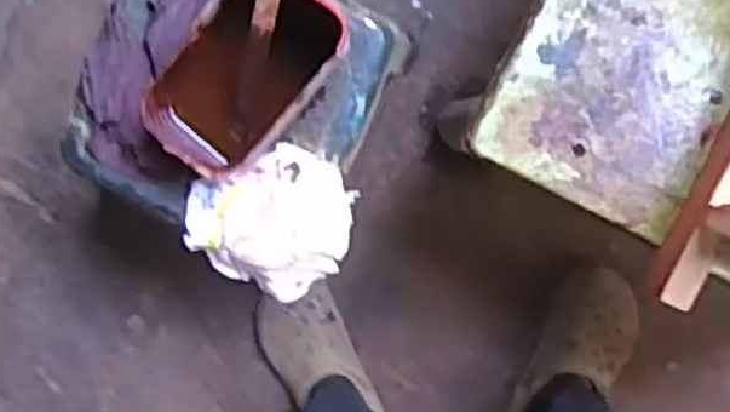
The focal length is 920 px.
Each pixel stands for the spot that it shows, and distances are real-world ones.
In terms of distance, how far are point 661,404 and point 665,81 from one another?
703mm

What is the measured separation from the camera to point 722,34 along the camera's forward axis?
0.801 m

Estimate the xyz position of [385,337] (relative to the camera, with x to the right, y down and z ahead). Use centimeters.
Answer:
(2.8, 18.9, 134.4)

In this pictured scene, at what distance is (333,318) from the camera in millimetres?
1270

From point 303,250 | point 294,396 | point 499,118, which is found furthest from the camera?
point 294,396

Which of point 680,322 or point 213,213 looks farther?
point 680,322

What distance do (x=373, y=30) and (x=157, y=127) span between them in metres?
0.231

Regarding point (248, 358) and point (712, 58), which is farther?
point (248, 358)

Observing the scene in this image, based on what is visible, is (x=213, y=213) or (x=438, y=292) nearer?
(x=213, y=213)

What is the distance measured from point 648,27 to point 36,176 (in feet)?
2.804

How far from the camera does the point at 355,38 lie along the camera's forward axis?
2.806ft

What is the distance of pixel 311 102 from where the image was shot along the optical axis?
2.829ft

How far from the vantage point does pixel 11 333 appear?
1.302m

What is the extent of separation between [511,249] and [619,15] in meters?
0.603

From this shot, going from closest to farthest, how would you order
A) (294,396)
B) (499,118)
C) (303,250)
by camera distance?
(499,118)
(303,250)
(294,396)

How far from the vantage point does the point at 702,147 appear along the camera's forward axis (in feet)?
2.652

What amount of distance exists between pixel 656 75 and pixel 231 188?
0.389 m

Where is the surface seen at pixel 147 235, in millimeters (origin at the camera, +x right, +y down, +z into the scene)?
(-315, 43, 1309)

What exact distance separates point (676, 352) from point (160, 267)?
0.739 m

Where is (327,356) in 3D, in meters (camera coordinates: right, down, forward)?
(-0.052, 0.204, 1.256)

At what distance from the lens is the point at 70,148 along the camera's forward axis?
84.5 cm

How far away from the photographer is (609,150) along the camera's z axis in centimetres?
80.3

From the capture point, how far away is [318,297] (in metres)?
1.290
